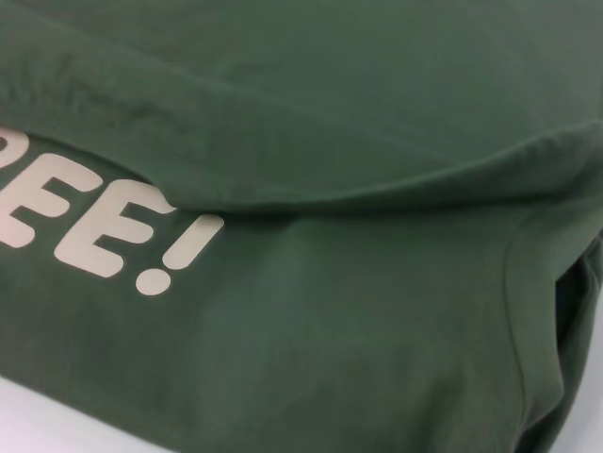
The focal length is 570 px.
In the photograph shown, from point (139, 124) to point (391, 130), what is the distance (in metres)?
0.14

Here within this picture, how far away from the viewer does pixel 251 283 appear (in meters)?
0.24

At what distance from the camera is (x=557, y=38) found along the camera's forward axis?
39.0 cm

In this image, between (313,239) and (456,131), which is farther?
(456,131)

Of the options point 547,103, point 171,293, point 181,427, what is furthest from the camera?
point 547,103

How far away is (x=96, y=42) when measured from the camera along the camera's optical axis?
13.99 inches

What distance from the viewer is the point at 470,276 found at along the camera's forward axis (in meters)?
0.24

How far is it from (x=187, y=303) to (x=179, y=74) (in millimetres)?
165

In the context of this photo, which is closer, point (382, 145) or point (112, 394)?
point (112, 394)

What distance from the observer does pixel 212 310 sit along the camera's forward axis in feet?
0.75

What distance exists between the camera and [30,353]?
21.5cm

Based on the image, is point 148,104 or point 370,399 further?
point 148,104

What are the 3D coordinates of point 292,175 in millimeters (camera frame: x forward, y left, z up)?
(286, 7, 27)

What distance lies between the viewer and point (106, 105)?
1.035 feet

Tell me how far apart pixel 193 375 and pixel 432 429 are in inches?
3.47

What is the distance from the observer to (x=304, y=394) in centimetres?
20.6

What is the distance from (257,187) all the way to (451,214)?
0.09 metres

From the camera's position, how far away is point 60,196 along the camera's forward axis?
26.7 centimetres

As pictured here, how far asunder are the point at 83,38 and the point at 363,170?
7.93 inches

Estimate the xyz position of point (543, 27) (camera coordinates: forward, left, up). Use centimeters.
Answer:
(39.8, -16.3, 13.8)

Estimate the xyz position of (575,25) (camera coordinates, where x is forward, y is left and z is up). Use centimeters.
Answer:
(40.3, -18.8, 14.2)

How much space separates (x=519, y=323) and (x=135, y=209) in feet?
0.57

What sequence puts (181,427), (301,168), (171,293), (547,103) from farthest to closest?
(547,103), (301,168), (171,293), (181,427)
